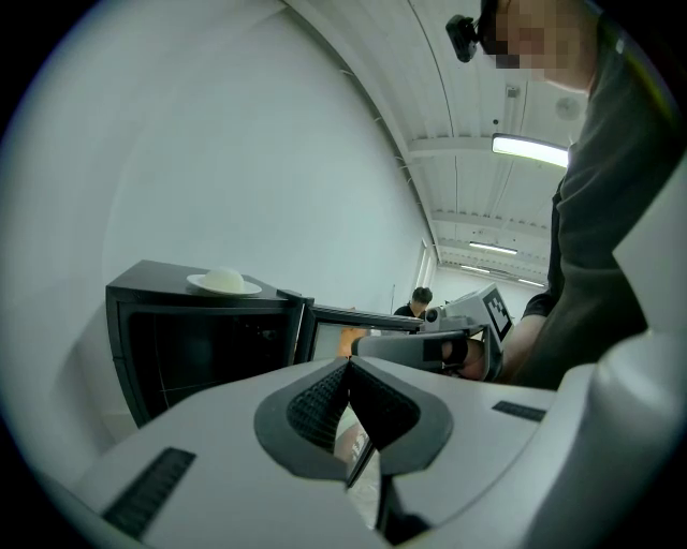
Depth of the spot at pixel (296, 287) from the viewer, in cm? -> Approximately 105.3 cm.
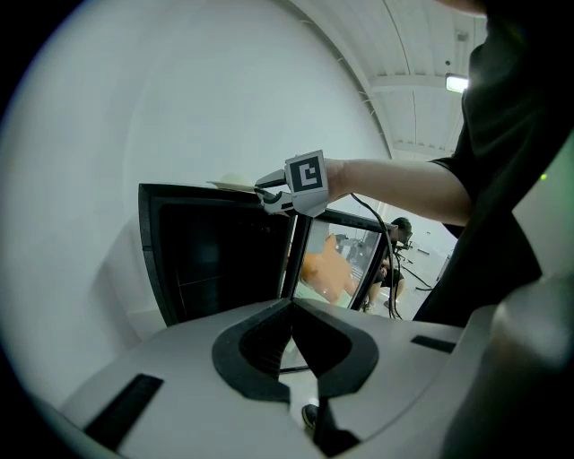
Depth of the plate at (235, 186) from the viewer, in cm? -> Approximately 28.0 cm.
